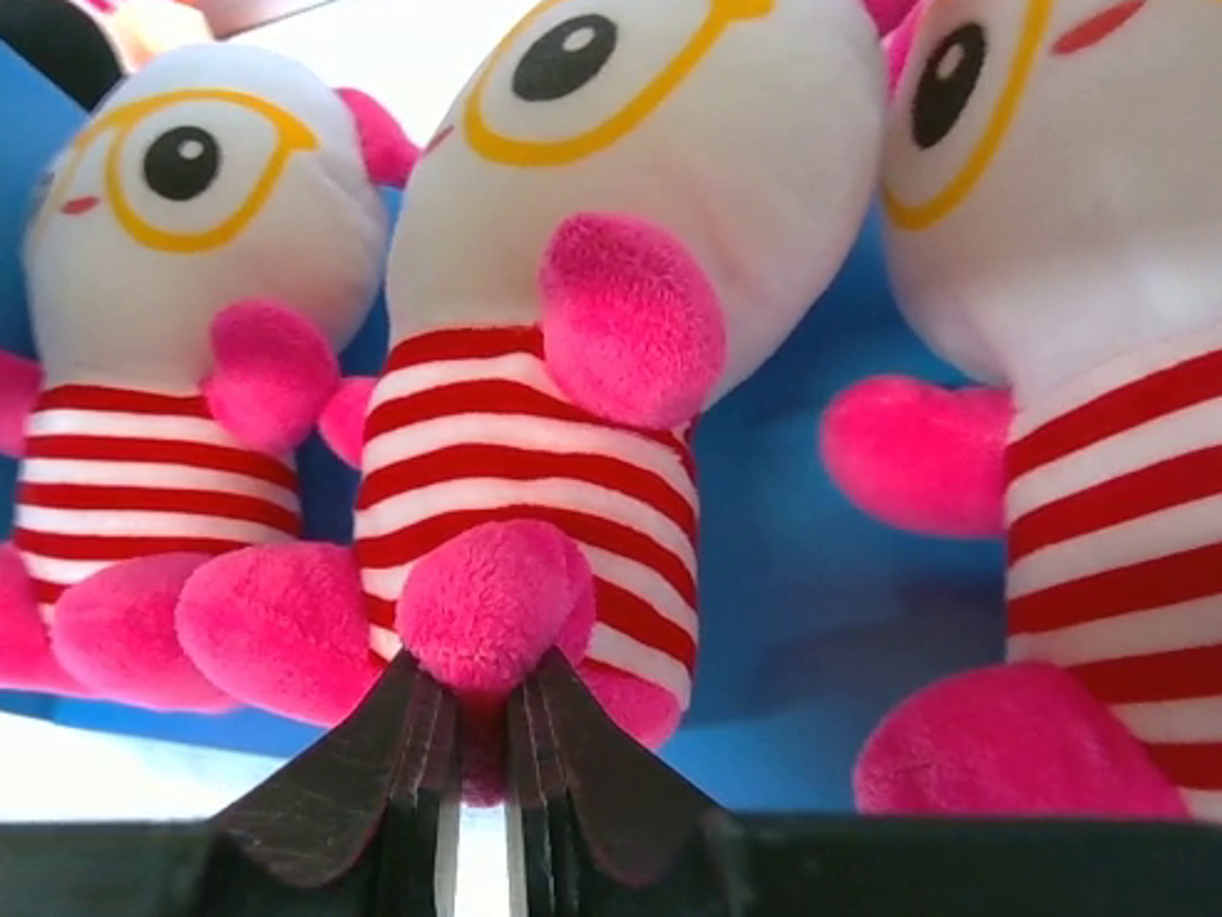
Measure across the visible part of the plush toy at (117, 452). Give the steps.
Real size ≈ 18.2 cm
Edges: (40, 690), (250, 48)
Size in pixels = √((250 − 40)² + (690 − 48)²) = 675 px
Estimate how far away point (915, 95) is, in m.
0.18
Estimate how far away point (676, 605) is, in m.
0.17
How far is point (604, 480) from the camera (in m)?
0.16
